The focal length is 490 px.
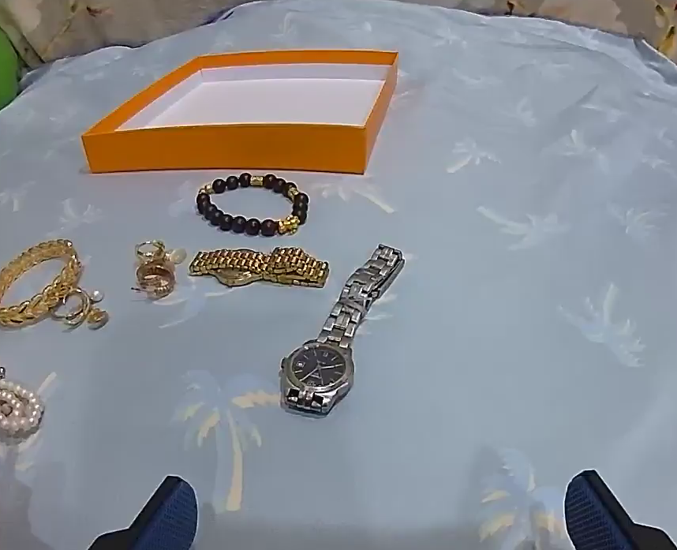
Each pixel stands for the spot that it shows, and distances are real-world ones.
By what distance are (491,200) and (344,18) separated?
0.370 metres

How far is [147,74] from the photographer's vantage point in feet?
1.640

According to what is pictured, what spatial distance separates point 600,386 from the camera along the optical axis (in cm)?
16.1

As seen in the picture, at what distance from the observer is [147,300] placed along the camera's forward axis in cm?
21.0

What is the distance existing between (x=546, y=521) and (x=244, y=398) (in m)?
0.108

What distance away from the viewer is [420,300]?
203 mm

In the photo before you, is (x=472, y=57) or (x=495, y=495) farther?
(x=472, y=57)

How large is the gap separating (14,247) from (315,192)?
0.191 m

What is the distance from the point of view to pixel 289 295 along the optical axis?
8.19 inches

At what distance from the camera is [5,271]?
22.6cm

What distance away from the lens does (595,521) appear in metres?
0.084

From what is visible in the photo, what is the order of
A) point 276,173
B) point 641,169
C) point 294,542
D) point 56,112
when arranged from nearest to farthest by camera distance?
point 294,542 → point 276,173 → point 641,169 → point 56,112

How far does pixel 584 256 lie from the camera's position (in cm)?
22.8

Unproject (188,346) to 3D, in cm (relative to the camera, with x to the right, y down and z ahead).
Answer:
(-5.9, 2.7, 18.6)

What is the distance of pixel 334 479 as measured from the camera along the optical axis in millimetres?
138

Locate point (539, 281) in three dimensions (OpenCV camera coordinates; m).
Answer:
(0.092, 0.001, 0.212)

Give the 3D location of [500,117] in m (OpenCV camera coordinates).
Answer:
(0.131, -0.136, 0.380)

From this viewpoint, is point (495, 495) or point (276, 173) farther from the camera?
point (276, 173)

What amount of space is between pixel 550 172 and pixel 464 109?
0.121 m

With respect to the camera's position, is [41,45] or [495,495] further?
[41,45]

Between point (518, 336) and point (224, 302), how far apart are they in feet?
0.401

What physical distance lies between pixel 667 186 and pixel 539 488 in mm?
288

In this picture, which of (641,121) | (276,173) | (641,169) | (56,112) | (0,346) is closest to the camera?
(0,346)
